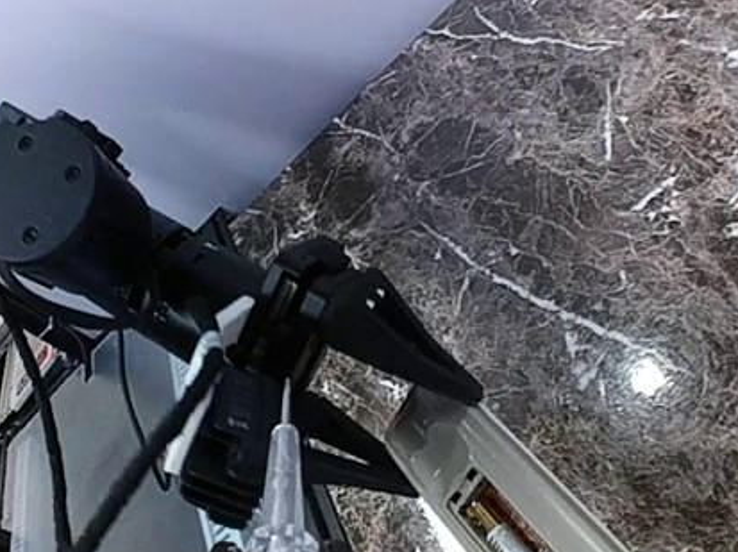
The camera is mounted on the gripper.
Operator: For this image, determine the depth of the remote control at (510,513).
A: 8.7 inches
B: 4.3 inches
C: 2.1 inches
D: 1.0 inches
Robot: A
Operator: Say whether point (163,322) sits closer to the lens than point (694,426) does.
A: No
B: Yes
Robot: B
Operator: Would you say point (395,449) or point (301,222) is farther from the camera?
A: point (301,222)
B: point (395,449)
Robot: A
